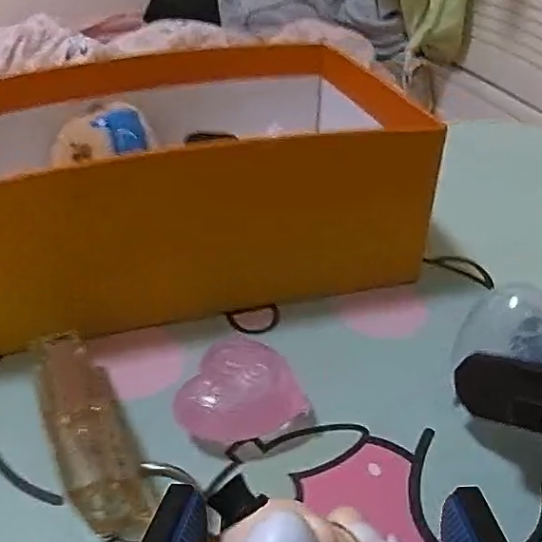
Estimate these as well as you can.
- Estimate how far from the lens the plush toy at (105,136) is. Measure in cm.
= 23.9
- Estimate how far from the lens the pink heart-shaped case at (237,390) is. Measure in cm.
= 16.8
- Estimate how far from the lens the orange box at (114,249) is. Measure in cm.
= 17.6
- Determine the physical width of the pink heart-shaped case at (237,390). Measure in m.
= 0.037
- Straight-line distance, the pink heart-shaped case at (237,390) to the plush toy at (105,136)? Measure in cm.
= 14.8
